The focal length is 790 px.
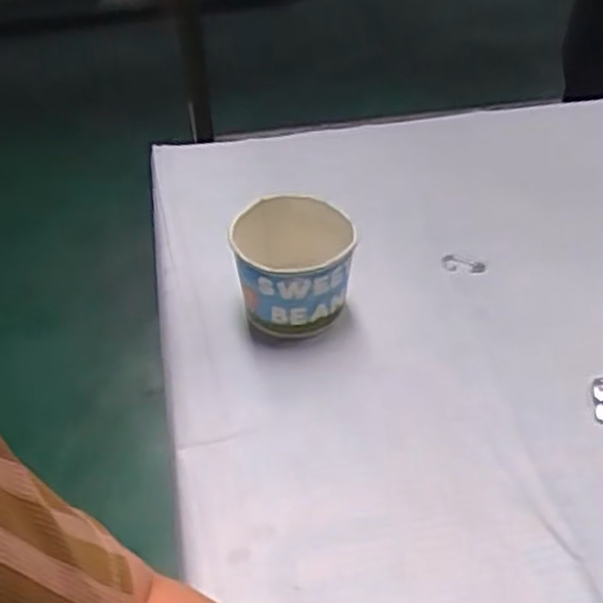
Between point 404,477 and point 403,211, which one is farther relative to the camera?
point 403,211

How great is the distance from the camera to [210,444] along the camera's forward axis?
535 millimetres

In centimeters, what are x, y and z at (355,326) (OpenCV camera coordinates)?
(4.3, 2.0, 62.3)

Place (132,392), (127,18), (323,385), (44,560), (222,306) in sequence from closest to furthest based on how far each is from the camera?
1. (44,560)
2. (323,385)
3. (222,306)
4. (132,392)
5. (127,18)

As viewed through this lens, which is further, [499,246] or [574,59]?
[574,59]

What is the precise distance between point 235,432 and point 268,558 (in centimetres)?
10.0

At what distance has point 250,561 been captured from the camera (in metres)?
0.47

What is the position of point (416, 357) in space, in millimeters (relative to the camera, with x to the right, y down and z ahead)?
(87, 42, 590)

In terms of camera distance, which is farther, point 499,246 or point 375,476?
point 499,246

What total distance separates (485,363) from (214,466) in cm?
21.3

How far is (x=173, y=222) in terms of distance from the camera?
0.72 m

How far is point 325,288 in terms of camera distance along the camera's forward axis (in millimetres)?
581

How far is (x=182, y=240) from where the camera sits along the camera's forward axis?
0.70m

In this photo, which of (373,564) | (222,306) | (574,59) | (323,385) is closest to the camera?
(373,564)

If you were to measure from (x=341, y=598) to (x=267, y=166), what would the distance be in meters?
0.43

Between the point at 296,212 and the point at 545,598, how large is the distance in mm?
331

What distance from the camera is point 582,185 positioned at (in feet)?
2.46

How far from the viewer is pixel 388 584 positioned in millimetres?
455

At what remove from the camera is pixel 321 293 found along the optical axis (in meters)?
0.58

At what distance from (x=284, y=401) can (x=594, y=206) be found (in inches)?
14.06

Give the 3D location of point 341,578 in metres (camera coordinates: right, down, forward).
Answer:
(0.024, 0.166, 0.460)

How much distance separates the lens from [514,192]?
0.73 metres

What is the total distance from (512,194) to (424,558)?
1.249ft
